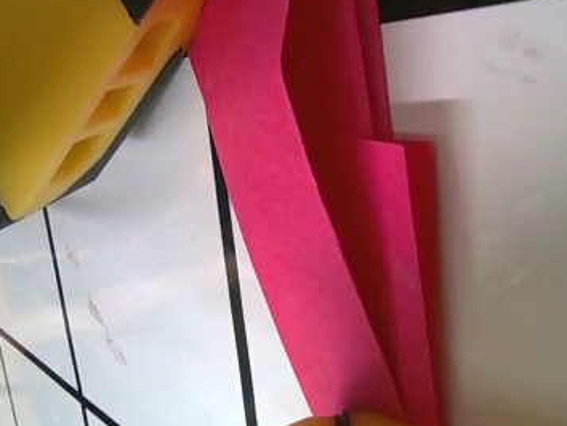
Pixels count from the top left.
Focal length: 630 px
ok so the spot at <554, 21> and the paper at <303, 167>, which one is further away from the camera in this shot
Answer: The paper at <303, 167> is the more distant one.
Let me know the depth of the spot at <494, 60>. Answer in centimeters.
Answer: Maybe 6.5 centimeters.
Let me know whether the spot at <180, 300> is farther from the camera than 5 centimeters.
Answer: Yes
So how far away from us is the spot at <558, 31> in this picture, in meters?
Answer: About 0.059 meters.
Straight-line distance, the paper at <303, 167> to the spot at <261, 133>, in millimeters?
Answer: Best guess: 10 millimeters.
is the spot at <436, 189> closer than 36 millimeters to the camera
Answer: No
